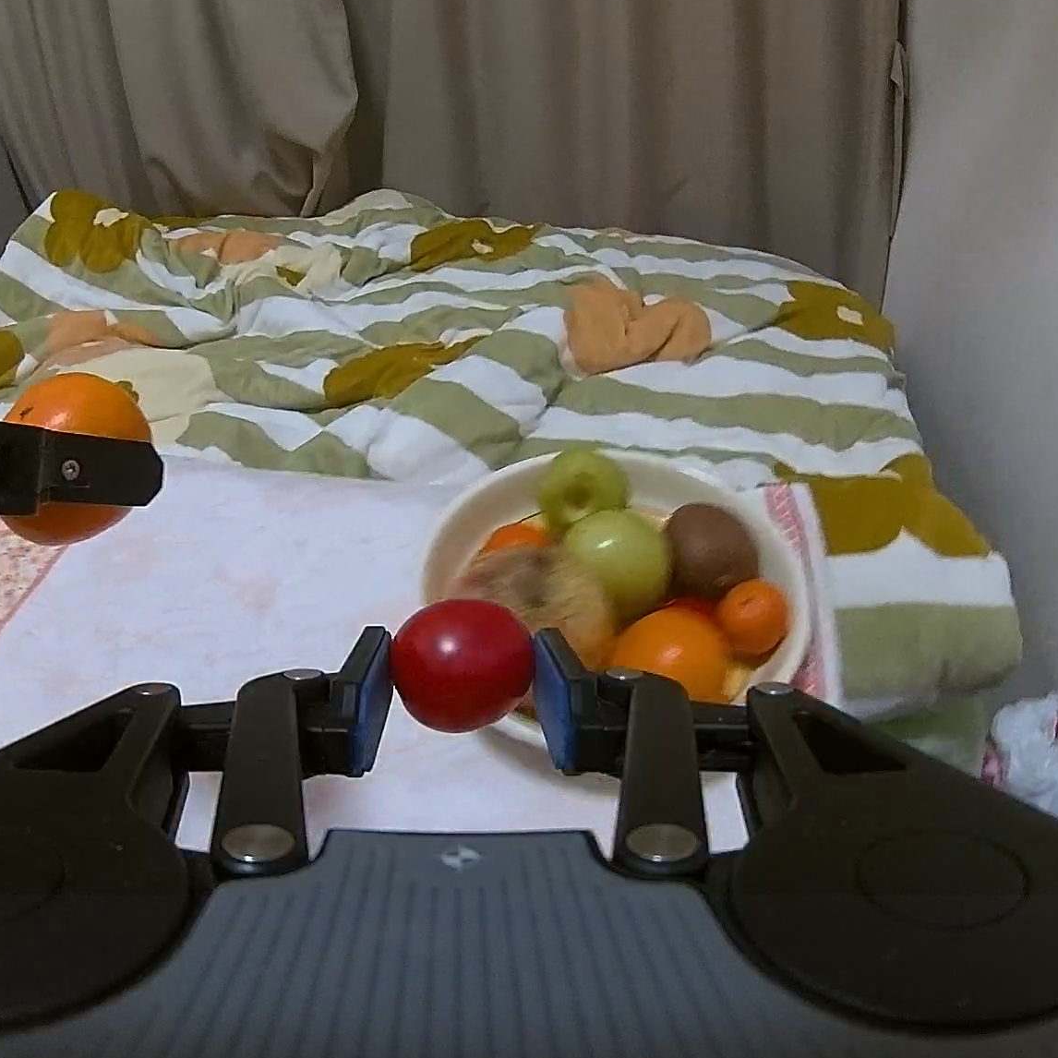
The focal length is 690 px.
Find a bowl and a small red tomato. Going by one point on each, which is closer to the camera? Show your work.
Bowl: pixel (501, 498), depth: about 39.4 cm
Small red tomato: pixel (460, 655), depth: about 13.0 cm
Comparison: 13.0 < 39.4
Answer: small red tomato
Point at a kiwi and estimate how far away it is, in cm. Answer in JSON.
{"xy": [716, 556], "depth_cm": 32.6}
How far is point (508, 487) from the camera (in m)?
0.395
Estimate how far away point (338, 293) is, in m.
1.147
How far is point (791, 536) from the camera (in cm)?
39.1
